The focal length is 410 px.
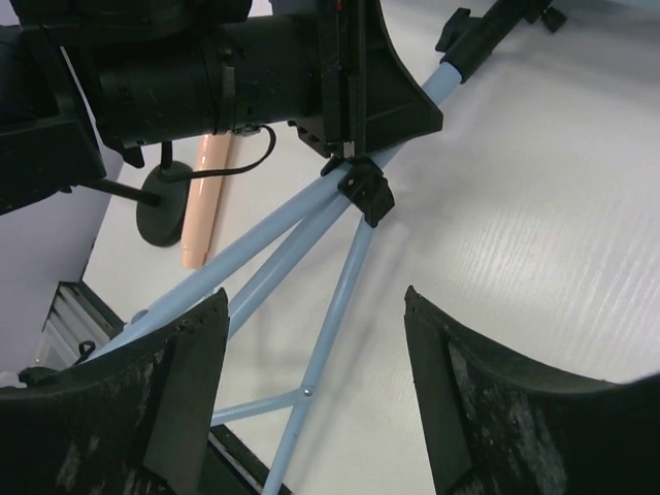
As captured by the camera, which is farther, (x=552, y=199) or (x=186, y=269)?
(x=186, y=269)

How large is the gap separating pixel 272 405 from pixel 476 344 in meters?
0.309

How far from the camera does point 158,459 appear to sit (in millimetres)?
88

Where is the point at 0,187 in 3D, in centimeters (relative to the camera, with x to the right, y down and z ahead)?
(-14.3, -2.7, 17.2)

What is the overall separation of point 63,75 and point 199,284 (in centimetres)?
11.8

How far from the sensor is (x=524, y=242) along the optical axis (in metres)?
0.285

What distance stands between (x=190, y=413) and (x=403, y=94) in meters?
0.212

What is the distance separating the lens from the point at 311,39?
208 mm

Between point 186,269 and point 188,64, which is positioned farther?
point 186,269

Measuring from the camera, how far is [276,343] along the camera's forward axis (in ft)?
1.301

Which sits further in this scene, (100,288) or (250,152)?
(100,288)

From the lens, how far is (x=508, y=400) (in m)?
0.062

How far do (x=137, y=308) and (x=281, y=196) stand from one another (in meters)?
0.272

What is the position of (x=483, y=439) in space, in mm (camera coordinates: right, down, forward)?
(27, 35, 73)

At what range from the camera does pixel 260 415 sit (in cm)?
39.4

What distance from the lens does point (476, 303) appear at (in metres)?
0.297

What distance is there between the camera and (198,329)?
0.372 ft

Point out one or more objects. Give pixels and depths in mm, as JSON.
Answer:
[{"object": "leg hub", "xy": [363, 192], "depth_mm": 268}, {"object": "mic stand", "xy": [160, 222], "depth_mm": 512}]
